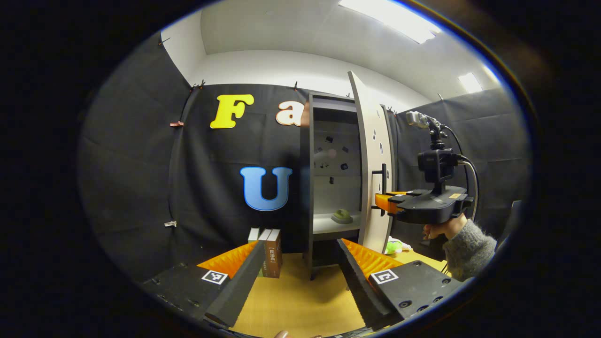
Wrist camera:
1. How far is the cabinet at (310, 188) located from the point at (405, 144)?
Approximately 119.9 cm.
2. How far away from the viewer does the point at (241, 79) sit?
Depth: 96.0 cm.
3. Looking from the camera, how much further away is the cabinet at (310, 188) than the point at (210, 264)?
The cabinet at (310, 188) is 46.5 cm farther back.
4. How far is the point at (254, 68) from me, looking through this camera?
The depth is 101.7 cm.
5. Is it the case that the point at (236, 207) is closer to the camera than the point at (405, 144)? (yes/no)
Yes.
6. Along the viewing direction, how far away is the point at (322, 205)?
It's 85.1 cm away.
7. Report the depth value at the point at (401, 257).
About 60.3 cm from the camera.
